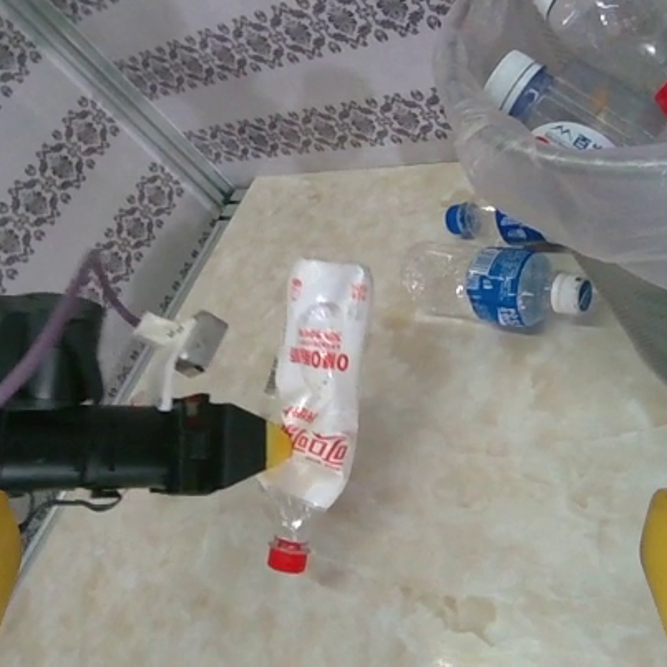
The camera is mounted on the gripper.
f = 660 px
If the gripper moves left in the camera's view, relative to the blue-labelled bottle at column 505, row 286 is it heading away from it or toward it? Answer: away from it
Pulling the blue-labelled bottle at column 505, row 286 toward the side edge of the photo it's closest to: right or left? Answer: right
